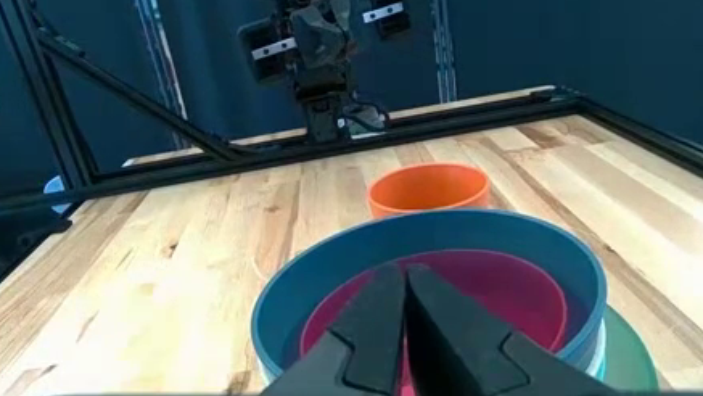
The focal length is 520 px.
farther from camera (point (x=687, y=235) vs point (x=462, y=343)):
point (x=687, y=235)
distant one of point (x=608, y=177), point (x=452, y=161):
point (x=452, y=161)
est. distance point (x=23, y=388) to point (x=608, y=177) (meters):
0.555
